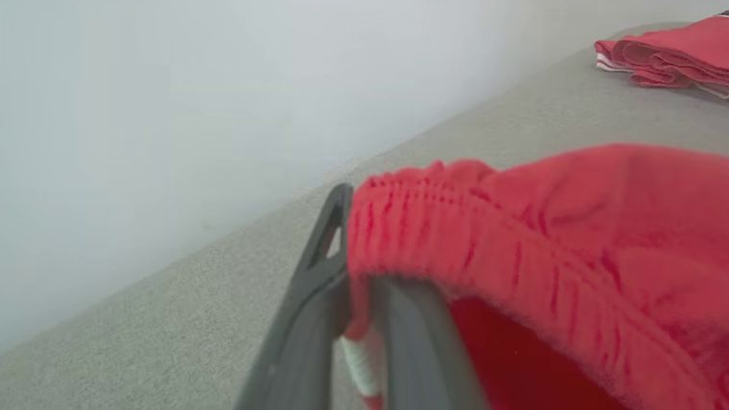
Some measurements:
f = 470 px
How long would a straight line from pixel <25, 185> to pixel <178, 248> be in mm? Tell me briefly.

Around 159 mm.

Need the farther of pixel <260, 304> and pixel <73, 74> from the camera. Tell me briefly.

Pixel <73, 74>, by depth.

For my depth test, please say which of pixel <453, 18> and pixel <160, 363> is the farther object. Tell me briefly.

pixel <453, 18>

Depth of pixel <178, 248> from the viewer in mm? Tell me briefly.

That's 513 mm.

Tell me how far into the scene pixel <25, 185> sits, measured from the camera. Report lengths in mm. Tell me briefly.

Close to 412 mm.

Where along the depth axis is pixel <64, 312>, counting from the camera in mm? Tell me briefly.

That's 475 mm.

